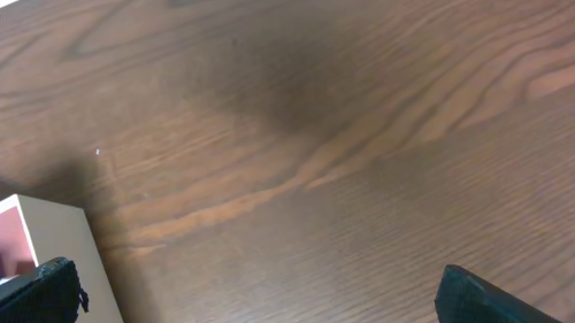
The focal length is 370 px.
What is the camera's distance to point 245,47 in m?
0.393

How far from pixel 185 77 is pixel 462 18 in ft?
0.950

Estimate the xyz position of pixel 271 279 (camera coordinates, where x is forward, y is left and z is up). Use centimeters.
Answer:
(33.3, 1.4, -10.5)

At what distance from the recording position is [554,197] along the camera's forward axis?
343 millimetres

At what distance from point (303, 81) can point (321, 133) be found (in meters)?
0.059

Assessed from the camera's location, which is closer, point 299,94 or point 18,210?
point 18,210

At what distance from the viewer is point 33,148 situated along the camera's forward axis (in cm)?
37.4

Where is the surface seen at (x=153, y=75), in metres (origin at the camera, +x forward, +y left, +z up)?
(0.390, 0.145, 0.093)

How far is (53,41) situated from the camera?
40.7cm

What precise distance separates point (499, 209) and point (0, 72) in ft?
1.769

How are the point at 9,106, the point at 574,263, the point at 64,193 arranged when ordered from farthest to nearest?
the point at 9,106 > the point at 64,193 > the point at 574,263

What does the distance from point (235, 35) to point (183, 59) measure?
0.202 ft

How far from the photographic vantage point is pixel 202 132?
371mm

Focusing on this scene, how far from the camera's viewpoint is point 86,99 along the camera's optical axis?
38.6 cm

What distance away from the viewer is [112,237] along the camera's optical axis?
347 mm

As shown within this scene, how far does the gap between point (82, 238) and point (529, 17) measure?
48.0 cm

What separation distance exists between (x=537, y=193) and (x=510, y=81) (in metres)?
0.108

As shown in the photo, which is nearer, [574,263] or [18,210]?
[18,210]

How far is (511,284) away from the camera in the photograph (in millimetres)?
326

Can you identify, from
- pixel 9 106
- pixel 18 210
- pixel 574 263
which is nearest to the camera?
pixel 18 210

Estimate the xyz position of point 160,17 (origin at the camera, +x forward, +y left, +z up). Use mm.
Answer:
(408, 144, 163)

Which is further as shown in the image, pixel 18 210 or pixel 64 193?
pixel 64 193

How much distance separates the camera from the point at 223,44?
15.57 inches
